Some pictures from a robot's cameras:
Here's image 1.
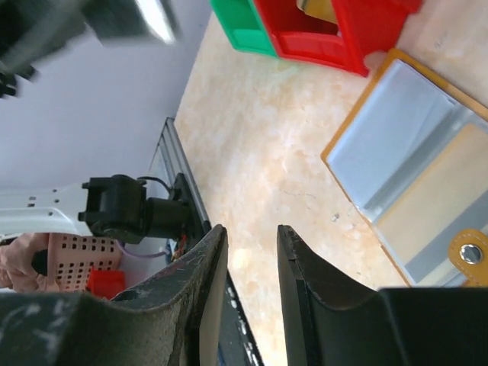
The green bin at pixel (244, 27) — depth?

around 39.5 centimetres

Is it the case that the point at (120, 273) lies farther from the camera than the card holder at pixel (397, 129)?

yes

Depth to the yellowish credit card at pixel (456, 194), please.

around 17.6 centimetres

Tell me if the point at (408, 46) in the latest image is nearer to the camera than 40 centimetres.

yes

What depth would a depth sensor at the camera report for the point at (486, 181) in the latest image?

around 16.4 centimetres

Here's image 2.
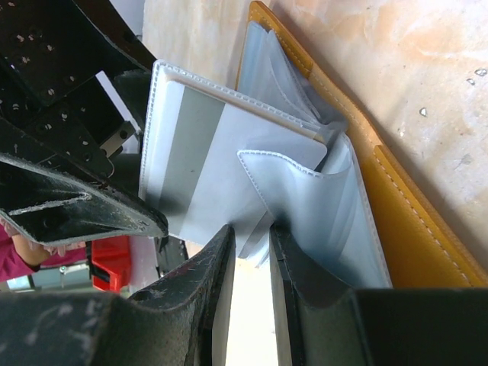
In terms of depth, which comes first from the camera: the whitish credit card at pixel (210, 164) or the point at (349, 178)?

the point at (349, 178)

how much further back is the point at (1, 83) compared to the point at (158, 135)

around 5.2 centimetres

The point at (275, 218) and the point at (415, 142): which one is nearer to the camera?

the point at (415, 142)

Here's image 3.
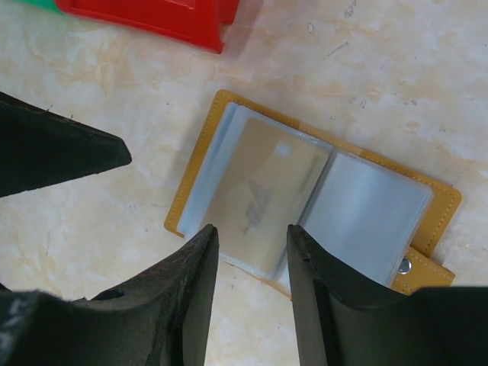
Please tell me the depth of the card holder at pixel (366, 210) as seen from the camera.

around 18.2 centimetres

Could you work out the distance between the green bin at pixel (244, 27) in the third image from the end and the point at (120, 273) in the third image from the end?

around 71.2 centimetres

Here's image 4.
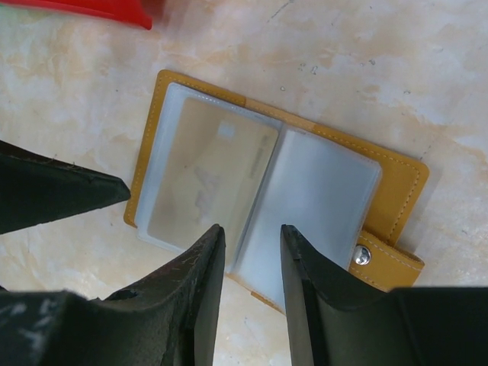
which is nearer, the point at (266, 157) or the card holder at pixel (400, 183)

the card holder at pixel (400, 183)

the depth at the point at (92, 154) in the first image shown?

around 76.3 centimetres

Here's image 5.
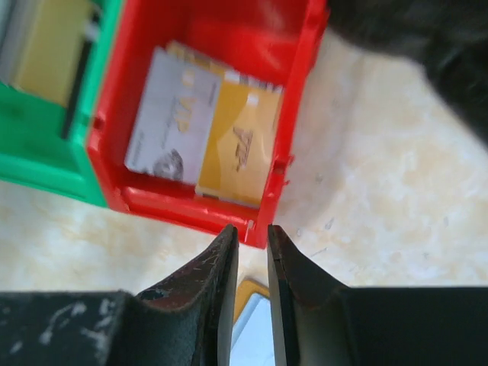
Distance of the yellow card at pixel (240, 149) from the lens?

around 26.2 centimetres

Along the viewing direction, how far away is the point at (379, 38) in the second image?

around 9.7 centimetres

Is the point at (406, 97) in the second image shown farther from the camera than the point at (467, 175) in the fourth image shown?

no

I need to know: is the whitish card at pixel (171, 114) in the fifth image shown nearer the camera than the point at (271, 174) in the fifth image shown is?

no

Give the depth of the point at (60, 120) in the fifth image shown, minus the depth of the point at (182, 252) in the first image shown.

-23.0 centimetres

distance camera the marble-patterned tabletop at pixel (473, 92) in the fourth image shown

around 14.0 centimetres

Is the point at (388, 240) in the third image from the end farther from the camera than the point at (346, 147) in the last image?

no

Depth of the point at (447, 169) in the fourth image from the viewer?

around 14.8 centimetres

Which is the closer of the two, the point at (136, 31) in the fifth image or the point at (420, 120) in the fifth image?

the point at (136, 31) in the fifth image

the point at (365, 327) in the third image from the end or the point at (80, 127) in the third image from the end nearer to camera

the point at (365, 327) in the third image from the end

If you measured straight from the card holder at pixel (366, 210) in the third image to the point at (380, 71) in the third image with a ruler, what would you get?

around 8.3 centimetres

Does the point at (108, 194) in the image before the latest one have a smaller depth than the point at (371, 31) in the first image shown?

yes

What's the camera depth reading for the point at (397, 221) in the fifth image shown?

around 25.5 centimetres

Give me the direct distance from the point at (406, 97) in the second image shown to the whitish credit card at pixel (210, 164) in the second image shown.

around 6.8 centimetres

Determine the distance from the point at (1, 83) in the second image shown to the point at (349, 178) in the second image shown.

around 17.3 centimetres

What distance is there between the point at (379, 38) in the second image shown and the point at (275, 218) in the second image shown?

around 7.5 centimetres

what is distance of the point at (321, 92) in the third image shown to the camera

around 20.2 centimetres

